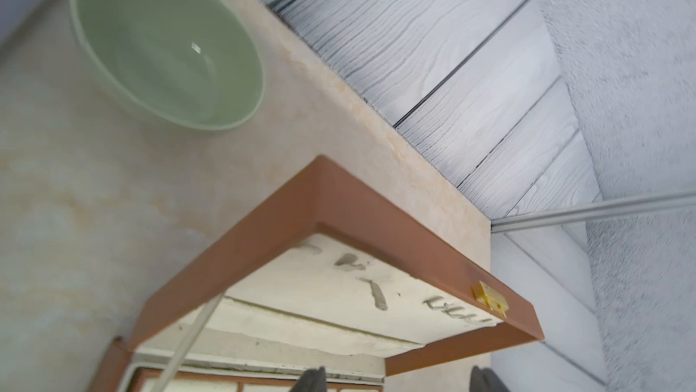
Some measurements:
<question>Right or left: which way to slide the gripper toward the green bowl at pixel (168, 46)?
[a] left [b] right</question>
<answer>[a] left</answer>
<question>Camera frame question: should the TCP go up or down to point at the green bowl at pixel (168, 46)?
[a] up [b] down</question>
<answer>[a] up</answer>
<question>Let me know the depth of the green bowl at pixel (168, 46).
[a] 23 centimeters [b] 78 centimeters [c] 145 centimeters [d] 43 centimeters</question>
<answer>[a] 23 centimeters</answer>
